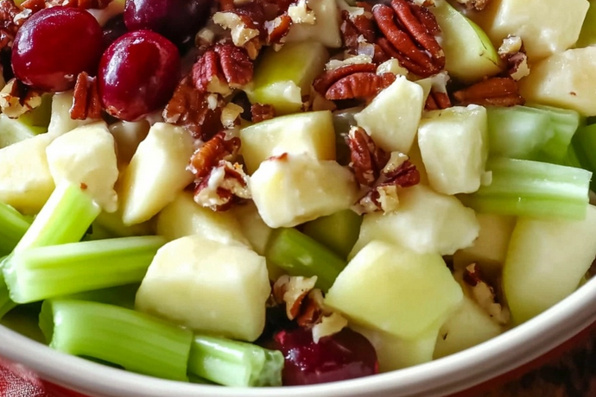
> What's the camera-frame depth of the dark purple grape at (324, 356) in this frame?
250 mm
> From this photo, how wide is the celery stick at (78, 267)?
10 mm
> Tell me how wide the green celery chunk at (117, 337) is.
12 mm
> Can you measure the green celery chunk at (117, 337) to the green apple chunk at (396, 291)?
60 mm
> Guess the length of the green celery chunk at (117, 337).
33 mm
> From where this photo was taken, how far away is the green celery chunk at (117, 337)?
250 mm
